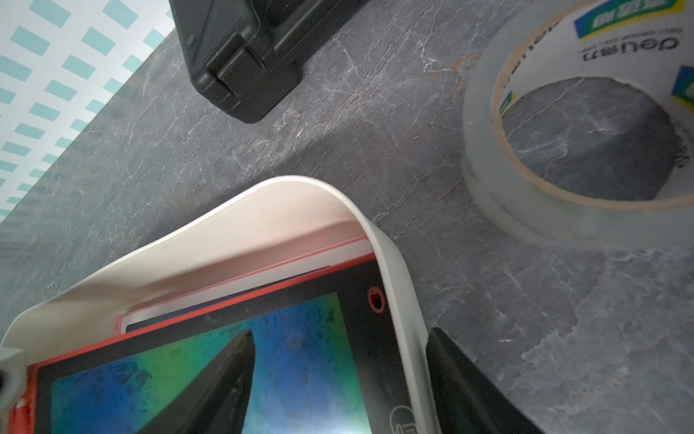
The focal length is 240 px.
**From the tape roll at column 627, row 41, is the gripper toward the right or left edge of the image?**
Left.

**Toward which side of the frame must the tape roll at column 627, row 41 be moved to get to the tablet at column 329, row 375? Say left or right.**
Left.

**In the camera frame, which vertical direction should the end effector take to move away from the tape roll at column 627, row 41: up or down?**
Down.

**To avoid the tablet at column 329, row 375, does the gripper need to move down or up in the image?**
Up.

